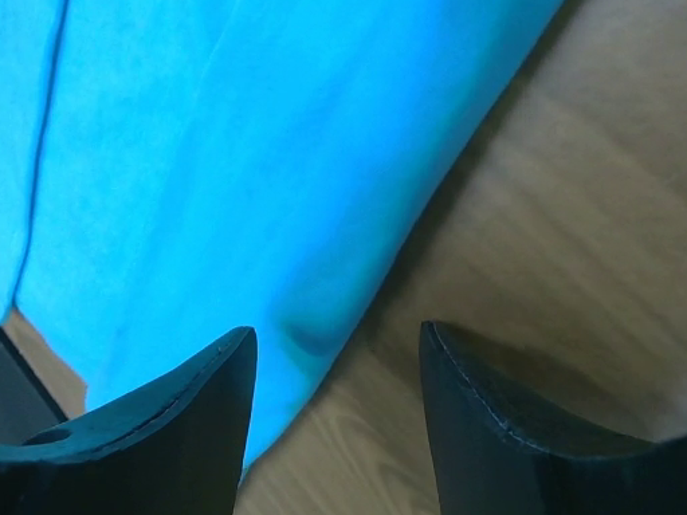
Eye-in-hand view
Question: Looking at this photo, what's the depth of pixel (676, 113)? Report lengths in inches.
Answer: 3.9 inches.

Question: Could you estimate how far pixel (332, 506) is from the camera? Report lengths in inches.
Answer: 7.8 inches.

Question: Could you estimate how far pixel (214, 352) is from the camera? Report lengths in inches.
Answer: 4.7 inches.

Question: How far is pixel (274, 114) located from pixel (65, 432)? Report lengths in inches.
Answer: 3.9 inches.

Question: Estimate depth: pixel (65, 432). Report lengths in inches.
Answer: 3.0 inches.

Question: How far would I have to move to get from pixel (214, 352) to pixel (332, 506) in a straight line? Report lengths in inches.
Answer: 4.3 inches.

